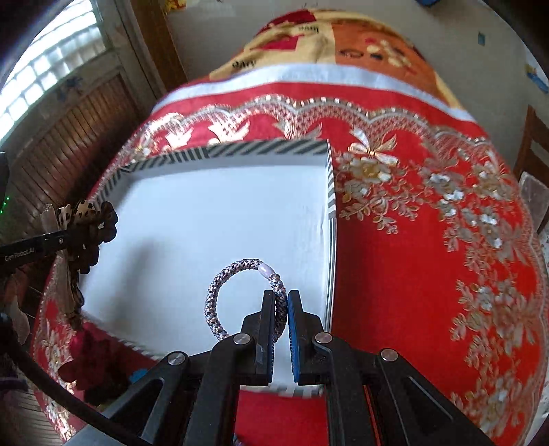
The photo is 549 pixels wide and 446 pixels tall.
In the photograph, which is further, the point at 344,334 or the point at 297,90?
the point at 297,90

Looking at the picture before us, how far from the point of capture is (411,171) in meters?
0.212

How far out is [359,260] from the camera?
0.557 feet

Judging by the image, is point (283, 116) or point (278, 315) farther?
point (283, 116)

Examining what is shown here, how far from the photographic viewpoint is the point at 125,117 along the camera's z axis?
0.448 meters

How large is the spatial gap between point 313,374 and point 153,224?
0.238m

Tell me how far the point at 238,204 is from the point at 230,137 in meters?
0.142

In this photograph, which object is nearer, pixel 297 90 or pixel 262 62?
pixel 297 90

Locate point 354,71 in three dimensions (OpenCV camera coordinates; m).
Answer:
(0.131, -0.285, 0.246)

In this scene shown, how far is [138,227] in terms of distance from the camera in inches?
9.00

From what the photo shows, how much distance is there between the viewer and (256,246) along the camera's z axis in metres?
0.188

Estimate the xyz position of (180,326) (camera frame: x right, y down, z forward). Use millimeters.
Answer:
(-82, 71, 159)

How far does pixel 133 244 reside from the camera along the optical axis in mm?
217

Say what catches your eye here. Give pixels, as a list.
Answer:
- braided elastic hair tie (220,292)

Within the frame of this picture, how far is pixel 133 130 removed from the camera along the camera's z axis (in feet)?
1.643

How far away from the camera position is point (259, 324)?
91 millimetres

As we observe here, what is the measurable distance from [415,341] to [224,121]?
0.370 metres

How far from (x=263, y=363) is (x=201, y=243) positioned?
6.04 inches
